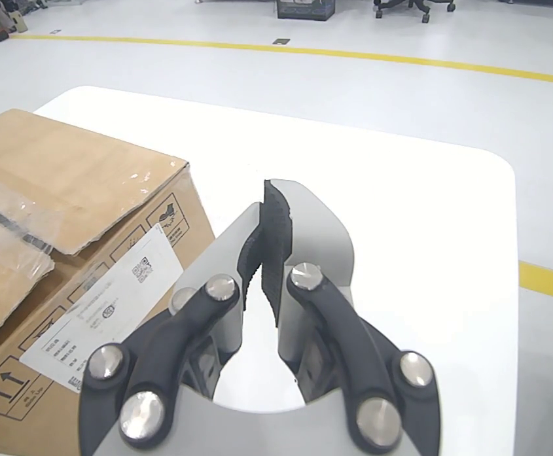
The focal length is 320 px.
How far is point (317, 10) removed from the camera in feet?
7.958

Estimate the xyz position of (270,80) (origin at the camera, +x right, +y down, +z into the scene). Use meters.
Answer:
(-0.039, -0.929, 1.904)

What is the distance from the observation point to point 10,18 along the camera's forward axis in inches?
120.79

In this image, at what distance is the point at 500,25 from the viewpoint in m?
2.153

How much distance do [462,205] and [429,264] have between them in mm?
113

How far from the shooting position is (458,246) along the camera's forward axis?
0.383 metres

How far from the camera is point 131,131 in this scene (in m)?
0.620

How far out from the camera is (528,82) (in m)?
1.665

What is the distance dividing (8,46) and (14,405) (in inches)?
163.31

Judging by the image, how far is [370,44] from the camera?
2.101 metres

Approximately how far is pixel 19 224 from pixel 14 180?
0.074m

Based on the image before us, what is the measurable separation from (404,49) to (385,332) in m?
2.276

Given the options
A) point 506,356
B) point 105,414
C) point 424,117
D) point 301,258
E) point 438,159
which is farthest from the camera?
point 424,117

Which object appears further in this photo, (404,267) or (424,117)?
(424,117)

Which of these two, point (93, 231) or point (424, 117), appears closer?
point (93, 231)

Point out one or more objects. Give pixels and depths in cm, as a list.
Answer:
- label (103, 296): 24.3 cm

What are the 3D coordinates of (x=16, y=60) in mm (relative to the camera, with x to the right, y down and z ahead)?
(-2361, -1503, 2579)

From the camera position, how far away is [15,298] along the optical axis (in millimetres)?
192
